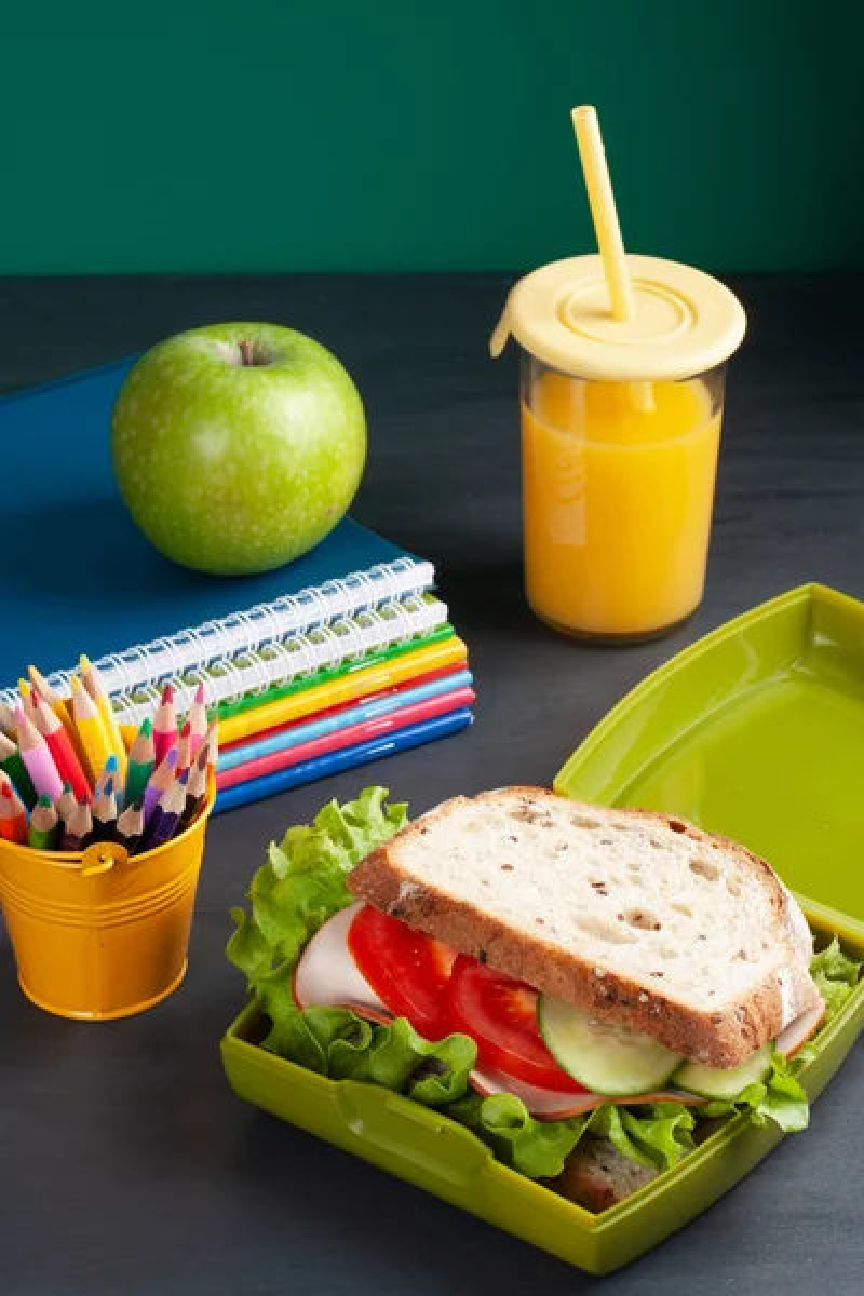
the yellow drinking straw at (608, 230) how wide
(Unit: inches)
0.3 inches
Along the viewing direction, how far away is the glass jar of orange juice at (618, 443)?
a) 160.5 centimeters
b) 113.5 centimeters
b
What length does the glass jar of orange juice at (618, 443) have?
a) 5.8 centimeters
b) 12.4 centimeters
b
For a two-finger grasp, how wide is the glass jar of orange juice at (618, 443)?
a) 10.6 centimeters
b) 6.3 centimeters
b
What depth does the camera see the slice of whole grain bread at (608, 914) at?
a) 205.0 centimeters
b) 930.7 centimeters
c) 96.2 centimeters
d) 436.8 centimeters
c
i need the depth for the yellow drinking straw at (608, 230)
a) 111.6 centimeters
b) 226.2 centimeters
a
